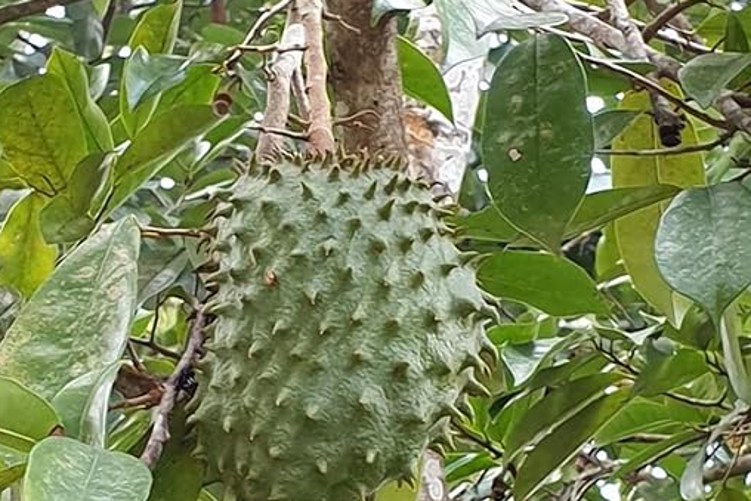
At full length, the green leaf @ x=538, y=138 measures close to 105 millimeters.
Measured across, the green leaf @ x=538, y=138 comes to 57 millimeters.
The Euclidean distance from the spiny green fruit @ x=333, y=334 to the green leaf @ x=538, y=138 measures 157 millimeters.
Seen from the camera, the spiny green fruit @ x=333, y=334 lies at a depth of 1040 millimeters.
